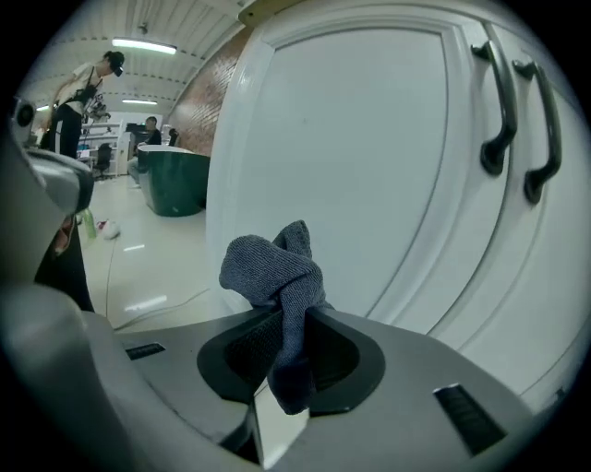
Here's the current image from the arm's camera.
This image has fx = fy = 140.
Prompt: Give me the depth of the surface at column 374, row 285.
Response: 10 centimeters

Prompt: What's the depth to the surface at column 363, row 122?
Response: 8 centimeters

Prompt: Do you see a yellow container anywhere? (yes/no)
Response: no

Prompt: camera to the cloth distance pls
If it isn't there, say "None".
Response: 9 centimeters

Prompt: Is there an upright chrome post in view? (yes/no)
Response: no

